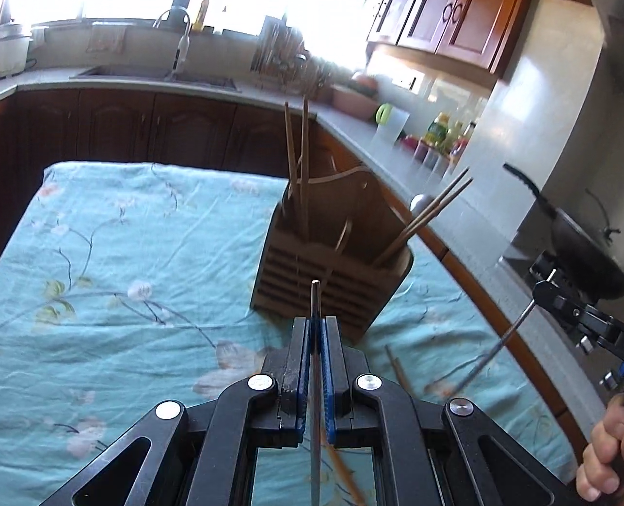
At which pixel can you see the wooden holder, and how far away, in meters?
(331, 265), 0.300 meters

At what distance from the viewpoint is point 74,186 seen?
39.1 centimetres

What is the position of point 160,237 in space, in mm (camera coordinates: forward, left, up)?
(386, 214, 22)

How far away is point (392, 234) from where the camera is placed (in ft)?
1.100

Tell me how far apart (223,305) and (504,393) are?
42.9 centimetres

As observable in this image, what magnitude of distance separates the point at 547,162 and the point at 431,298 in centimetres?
60.6

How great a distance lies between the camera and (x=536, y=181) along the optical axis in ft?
2.236

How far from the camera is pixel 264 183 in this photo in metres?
0.611

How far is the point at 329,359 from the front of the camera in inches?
3.68

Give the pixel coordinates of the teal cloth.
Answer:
[107,295]

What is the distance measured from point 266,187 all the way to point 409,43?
108.3cm

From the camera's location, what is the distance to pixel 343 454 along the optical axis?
238mm

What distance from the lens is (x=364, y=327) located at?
1.125 feet

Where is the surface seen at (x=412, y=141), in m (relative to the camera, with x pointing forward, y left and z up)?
(1.358, -0.502, 0.553)

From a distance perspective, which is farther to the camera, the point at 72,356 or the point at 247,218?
the point at 247,218

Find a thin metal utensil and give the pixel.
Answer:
(314,415)

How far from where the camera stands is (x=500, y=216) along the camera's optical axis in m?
0.806

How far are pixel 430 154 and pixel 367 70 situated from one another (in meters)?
1.106

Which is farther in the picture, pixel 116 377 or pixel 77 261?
pixel 77 261

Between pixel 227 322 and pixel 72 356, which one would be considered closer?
pixel 72 356
